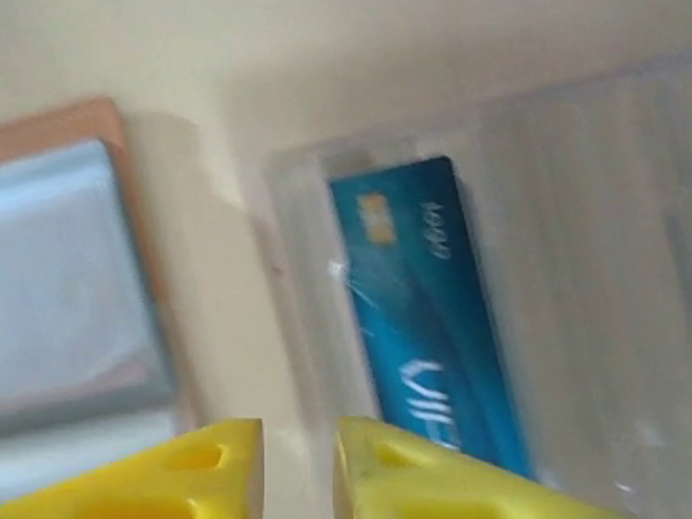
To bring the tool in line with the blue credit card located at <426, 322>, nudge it right.
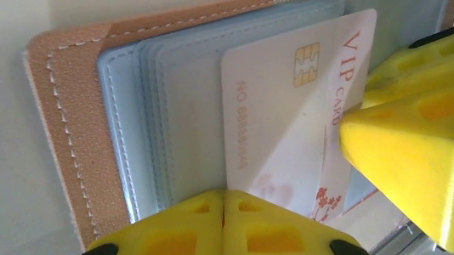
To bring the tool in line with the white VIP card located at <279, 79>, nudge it right.
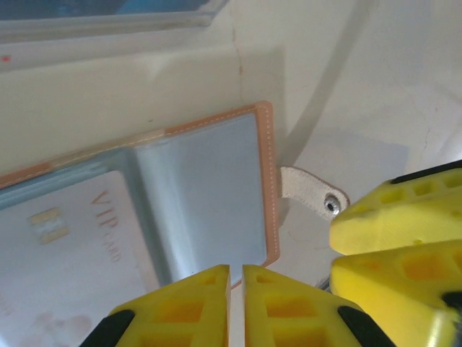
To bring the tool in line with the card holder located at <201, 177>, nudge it left.
